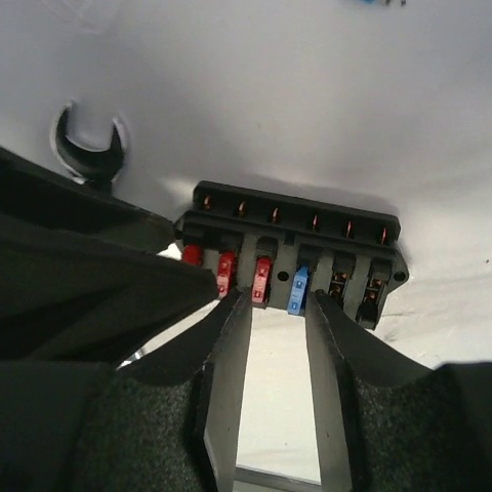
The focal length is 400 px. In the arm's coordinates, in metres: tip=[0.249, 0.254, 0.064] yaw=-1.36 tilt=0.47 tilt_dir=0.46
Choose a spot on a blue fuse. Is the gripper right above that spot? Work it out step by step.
Blue fuse: pixel (299, 284)
Going straight down, the gripper lands at: (280, 265)
Offset right in the picture ≈ 0.009 m
Offset up in the picture ≈ -0.007 m
Picture right, in the arm's axes = (cos(yaw), sin(yaw)) = (cos(-1.36), sin(-1.36)) = (0.209, -0.978)
Picture up, in the arm's axes = (-sin(yaw), cos(yaw)) = (0.978, 0.209)
Move = offset right × picture right + offset up × picture up = 0.009 × (0.209, -0.978) + (-0.007) × (0.978, 0.209) = (-0.005, -0.010) m
Goal = tip + move = (0.249, 0.254) + (-0.005, -0.010) = (0.244, 0.244) m
Distance to move = √((-0.005)² + (-0.010)²) = 0.011 m
Lined up (within 0.02 m)? 0.011 < 0.02, so yes
